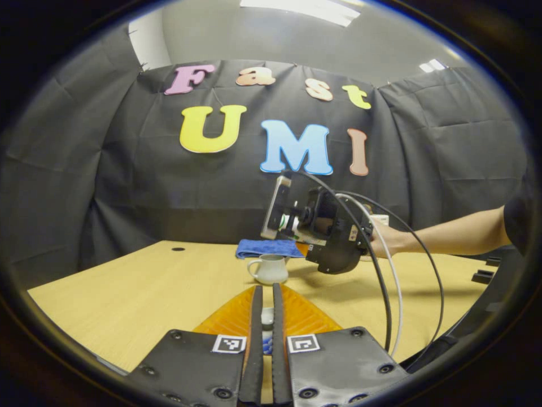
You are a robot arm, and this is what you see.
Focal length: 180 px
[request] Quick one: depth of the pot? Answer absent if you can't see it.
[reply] 39.2 centimeters
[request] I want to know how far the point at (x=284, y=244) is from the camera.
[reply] 69.7 centimeters
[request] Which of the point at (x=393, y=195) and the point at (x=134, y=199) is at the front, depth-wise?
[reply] The point at (x=134, y=199)
